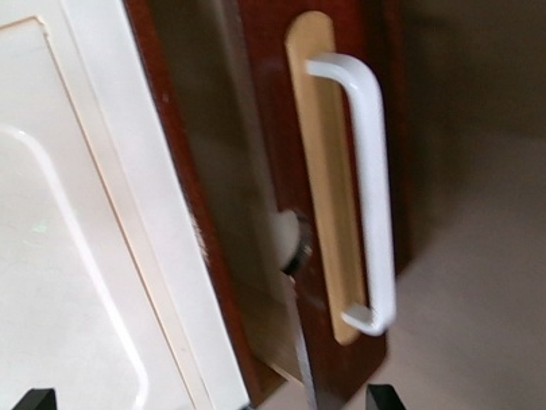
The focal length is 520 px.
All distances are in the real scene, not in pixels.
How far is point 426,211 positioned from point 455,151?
7.0cm

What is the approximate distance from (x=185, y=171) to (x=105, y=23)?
91mm

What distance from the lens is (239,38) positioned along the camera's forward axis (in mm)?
222

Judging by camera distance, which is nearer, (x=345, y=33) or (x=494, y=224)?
(x=345, y=33)

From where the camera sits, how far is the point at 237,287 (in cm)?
35.6

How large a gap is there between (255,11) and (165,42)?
64mm

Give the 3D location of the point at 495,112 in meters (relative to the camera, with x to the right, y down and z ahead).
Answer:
(0.155, -0.065, 0.372)

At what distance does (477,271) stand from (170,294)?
0.277 metres

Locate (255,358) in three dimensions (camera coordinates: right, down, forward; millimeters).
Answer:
(-14, 114, 391)

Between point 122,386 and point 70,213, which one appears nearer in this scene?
point 70,213

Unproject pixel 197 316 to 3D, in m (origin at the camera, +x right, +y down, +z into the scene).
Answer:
(-0.049, 0.072, 0.338)

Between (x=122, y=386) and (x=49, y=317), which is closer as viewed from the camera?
(x=49, y=317)

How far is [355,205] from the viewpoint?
0.305 m

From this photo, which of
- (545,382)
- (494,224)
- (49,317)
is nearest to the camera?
(49,317)

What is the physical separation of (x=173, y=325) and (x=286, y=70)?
175mm

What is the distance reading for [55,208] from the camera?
9.87 inches

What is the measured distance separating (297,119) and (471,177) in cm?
21.3

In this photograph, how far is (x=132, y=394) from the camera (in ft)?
1.048

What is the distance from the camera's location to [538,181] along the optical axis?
1.233 ft

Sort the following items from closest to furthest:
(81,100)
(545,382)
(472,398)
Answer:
(81,100) < (545,382) < (472,398)

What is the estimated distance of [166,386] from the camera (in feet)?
1.107

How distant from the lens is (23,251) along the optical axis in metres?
0.246

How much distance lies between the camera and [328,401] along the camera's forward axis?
367 millimetres
